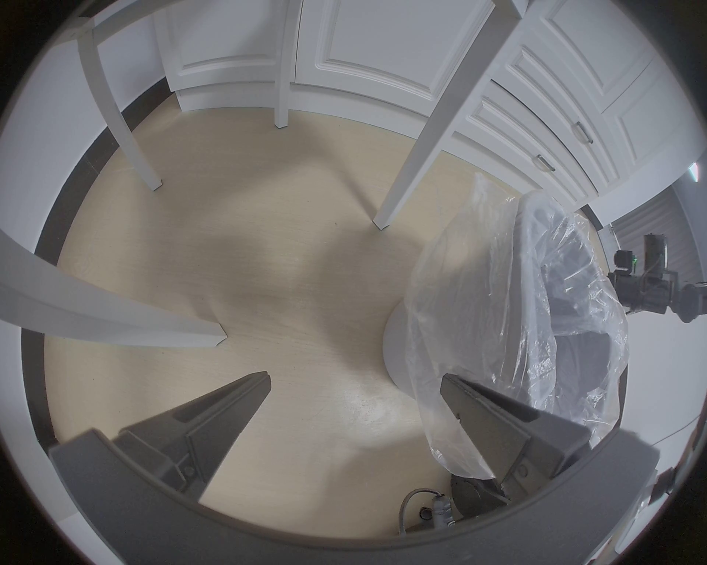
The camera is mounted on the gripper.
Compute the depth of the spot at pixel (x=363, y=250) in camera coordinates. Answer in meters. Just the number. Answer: 0.327
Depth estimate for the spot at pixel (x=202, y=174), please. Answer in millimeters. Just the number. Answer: 300
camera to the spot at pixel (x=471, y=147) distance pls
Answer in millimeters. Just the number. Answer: 458
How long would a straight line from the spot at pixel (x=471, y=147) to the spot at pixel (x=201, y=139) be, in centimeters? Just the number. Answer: 76.2
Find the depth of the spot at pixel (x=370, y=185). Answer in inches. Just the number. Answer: 14.9
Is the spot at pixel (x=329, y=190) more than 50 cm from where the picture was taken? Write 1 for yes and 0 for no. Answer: 0
